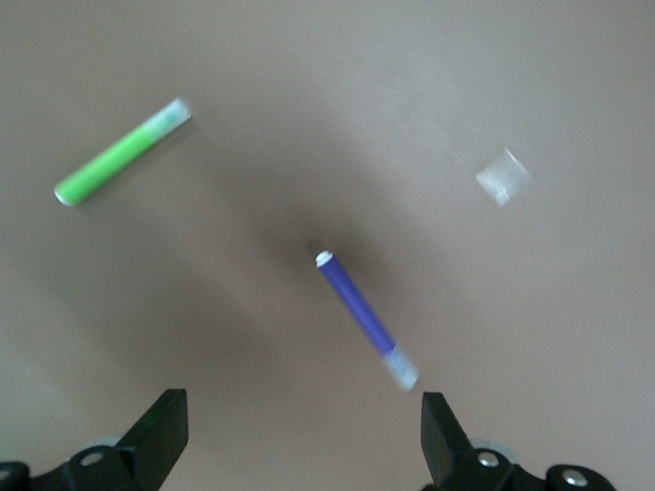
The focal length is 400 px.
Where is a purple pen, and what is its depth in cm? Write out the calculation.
Pixel: (365, 318)
Edge pixels: (321, 253), (413, 386)
Size in pixels = √((413 - 321)² + (386 - 253)²) = 162 px
Physical size ≈ 13.9 cm
Distance from the camera = focal length × physical size / size in pixels = 400 × 13.9 / 162 = 34.3 cm
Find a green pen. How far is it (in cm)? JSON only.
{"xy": [122, 152], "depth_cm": 31.0}
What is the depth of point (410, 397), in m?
0.339
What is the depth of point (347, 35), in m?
0.274
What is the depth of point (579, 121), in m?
0.270
